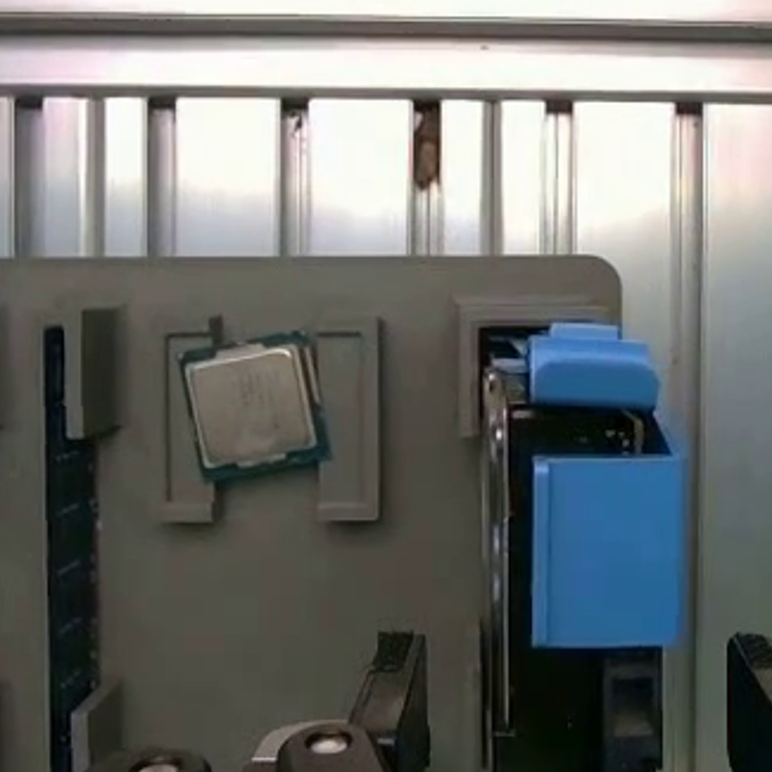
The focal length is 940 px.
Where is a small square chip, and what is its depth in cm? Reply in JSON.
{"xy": [255, 400], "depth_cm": 26.4}
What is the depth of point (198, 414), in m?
0.26
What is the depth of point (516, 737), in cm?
13.2
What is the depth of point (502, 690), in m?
0.14
